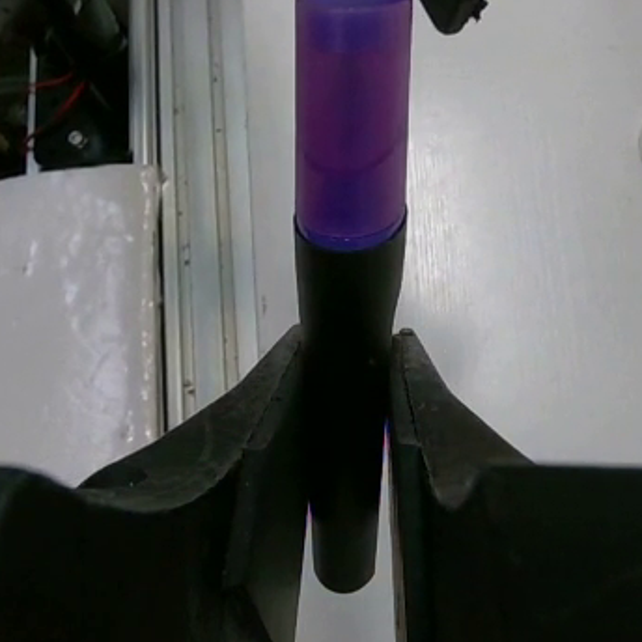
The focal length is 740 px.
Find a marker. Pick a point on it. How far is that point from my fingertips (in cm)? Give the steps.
Where the fingertips would meet: pixel (351, 342), depth: about 14.9 cm
Marker: pixel (353, 25), depth: about 9.1 cm
Ahead = object depth - fingertip depth = 9.1 - 14.9 = -5.8 cm
Right of the fingertips: about 0.3 cm
Down from the fingertips: about -4.7 cm
Total distance = sqrt(ahead^2 + right^2 + down^2) = sqrt((-5.8)^2 + 0.3^2 + (-4.7)^2) = 7.5 cm
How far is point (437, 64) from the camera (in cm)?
54.3
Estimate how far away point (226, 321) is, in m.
0.50
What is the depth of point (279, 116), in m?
0.54
